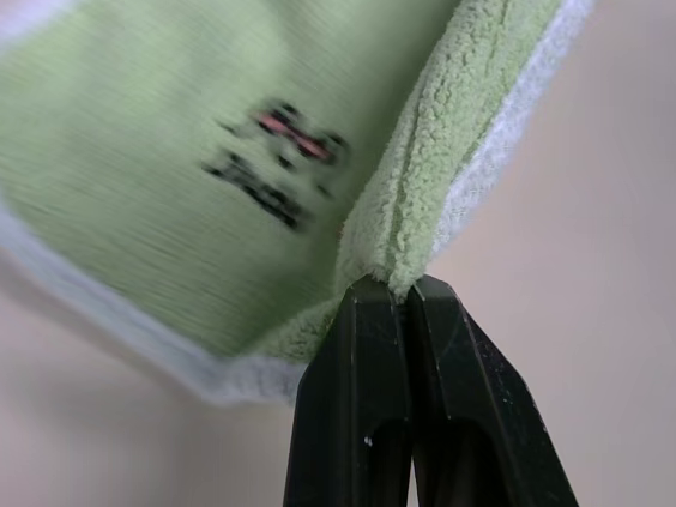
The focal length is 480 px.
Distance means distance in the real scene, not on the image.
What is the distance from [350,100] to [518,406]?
114mm

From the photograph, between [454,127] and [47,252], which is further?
[47,252]

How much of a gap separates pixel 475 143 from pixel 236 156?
2.76 inches

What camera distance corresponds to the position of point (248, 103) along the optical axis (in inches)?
5.70

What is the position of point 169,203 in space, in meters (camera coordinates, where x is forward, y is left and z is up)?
(0.133, 0.046, 0.014)

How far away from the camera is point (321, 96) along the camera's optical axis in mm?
149

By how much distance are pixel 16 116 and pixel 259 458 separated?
116 mm

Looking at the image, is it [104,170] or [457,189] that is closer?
[457,189]

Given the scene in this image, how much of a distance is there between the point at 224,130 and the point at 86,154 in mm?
38

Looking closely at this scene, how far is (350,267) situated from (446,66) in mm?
48

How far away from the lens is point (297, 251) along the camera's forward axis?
0.133 metres

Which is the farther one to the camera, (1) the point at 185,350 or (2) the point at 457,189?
(1) the point at 185,350

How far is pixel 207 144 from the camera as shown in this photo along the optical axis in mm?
139

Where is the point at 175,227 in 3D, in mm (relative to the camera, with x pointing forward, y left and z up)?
(130, 44, 7)

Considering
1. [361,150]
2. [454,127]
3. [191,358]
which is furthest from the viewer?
[361,150]

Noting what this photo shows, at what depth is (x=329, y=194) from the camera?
141 mm

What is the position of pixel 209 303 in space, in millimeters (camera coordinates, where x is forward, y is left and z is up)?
(124, 33, -13)

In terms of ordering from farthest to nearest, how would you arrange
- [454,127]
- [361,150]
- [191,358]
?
[361,150] → [191,358] → [454,127]

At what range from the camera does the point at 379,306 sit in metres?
0.077

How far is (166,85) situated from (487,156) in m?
0.097

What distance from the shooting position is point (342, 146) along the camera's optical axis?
0.146 metres

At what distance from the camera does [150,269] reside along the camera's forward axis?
12.5cm

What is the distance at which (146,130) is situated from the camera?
139 mm
